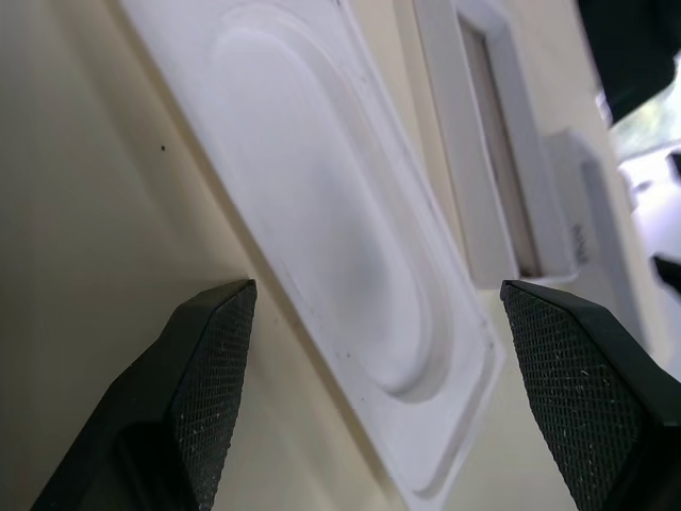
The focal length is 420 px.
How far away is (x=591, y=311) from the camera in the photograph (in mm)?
75

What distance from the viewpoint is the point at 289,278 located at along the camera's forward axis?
0.359 feet

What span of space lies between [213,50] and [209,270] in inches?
2.32

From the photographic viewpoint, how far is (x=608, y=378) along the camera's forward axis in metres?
0.064

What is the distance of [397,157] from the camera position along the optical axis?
6.37 inches

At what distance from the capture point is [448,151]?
21.3 centimetres

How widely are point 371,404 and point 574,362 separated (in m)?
0.066

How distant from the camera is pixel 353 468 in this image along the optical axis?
4.72 inches

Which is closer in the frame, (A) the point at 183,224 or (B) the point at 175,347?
(B) the point at 175,347

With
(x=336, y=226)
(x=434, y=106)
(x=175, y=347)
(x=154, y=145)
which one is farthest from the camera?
(x=434, y=106)

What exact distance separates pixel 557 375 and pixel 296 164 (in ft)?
0.289

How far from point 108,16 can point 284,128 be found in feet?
0.168

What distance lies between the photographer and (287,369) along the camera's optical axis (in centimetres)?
10.9

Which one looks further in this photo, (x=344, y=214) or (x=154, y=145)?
(x=344, y=214)

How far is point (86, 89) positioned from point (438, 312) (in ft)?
0.440

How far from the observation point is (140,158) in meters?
0.093

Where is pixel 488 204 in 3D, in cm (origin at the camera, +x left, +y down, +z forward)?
(-7.4, -2.6, 20.8)

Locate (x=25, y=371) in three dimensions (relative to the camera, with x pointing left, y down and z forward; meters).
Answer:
(0.056, 0.020, 0.074)

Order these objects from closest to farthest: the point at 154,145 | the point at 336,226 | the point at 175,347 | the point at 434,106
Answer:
the point at 175,347, the point at 154,145, the point at 336,226, the point at 434,106

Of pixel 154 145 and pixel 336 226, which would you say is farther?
pixel 336 226

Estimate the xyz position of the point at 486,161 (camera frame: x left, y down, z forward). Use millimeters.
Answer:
(-75, -49, 213)

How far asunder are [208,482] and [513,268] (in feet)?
0.565

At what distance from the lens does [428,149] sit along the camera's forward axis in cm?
20.0
